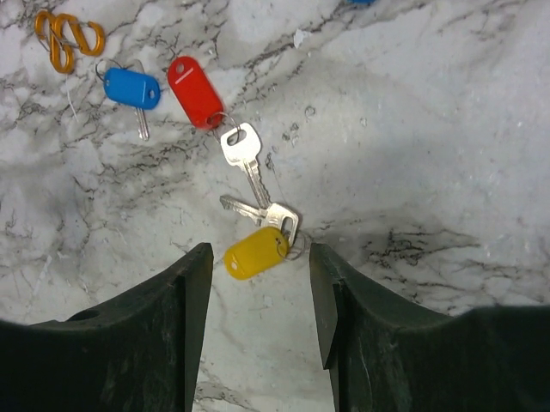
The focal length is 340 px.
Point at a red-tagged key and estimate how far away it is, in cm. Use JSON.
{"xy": [195, 93], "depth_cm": 19.9}
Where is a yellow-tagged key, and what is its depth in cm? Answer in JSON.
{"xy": [262, 251], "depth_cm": 19.8}
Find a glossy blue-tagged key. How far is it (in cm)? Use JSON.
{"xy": [129, 87], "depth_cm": 22.2}
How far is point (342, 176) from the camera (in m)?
0.173
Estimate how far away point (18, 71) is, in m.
0.285
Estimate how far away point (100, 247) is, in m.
0.273
